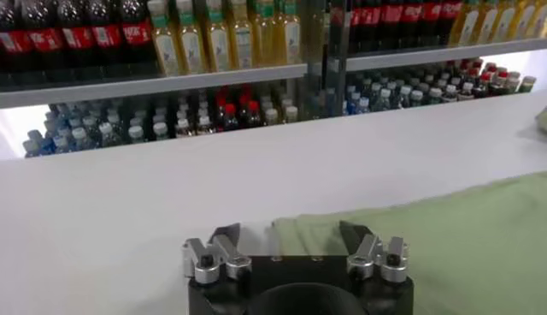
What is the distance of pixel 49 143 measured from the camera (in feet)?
2.879

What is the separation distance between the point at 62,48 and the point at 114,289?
0.778 metres

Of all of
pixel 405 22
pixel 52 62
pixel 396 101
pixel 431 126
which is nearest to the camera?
pixel 431 126

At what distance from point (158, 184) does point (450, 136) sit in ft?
1.123

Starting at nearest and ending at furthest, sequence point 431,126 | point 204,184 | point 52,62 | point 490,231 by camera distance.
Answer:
point 490,231 < point 204,184 < point 431,126 < point 52,62

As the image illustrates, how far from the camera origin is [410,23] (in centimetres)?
89.3

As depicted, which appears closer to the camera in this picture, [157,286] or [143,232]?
[157,286]

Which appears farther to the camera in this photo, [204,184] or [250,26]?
[250,26]

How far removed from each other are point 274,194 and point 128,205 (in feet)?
0.443

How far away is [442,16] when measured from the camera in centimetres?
91.0

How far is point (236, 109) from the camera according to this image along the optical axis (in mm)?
954

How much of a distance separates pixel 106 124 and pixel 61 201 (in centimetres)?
67.8

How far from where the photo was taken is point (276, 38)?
83.3 centimetres

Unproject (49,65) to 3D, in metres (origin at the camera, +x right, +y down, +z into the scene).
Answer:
(-0.587, -0.253, 0.733)

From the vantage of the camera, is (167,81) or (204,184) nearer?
(204,184)

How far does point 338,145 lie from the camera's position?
0.333 metres

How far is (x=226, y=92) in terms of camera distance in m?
1.006

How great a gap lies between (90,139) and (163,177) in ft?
2.424

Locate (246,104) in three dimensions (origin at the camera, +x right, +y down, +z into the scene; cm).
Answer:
(-8.9, -18.8, 93.0)

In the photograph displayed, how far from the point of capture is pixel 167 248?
217 millimetres

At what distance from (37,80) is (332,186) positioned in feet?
2.847

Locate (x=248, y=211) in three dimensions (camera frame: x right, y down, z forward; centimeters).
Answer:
(-2.2, 4.4, 24.7)

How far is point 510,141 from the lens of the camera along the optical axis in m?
0.329
